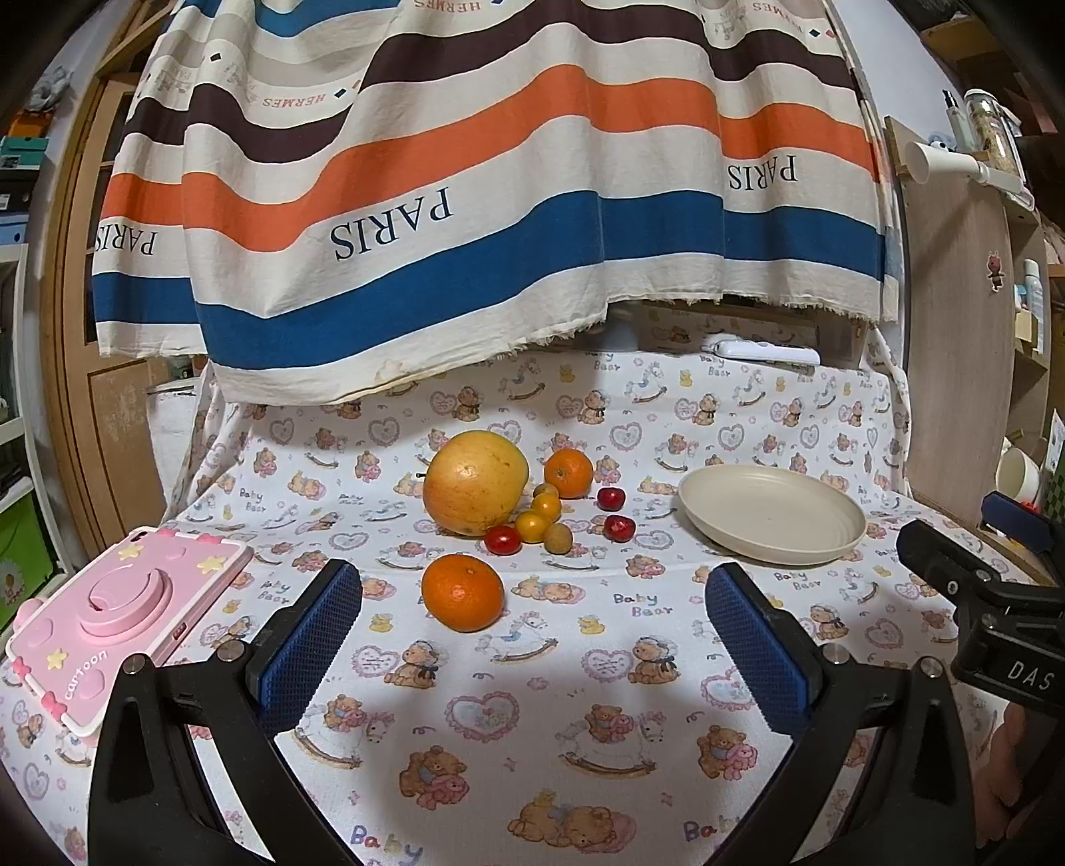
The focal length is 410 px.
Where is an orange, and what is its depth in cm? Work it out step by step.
Location: (568, 471)
Endpoints: (568, 447), (568, 499)
Apparent span = 499 - 447 = 52 px
Actual span: about 5.2 cm
Distance = focal length * actual span / apparent span = 410 * 5.2 / 52 = 41.0 cm
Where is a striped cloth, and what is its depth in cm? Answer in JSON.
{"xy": [466, 200], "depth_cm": 32.3}
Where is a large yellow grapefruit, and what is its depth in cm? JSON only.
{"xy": [474, 481], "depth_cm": 30.3}
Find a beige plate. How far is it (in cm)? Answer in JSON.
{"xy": [773, 515], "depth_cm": 34.9}
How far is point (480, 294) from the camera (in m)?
0.342
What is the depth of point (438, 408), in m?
0.424
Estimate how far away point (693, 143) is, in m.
0.298
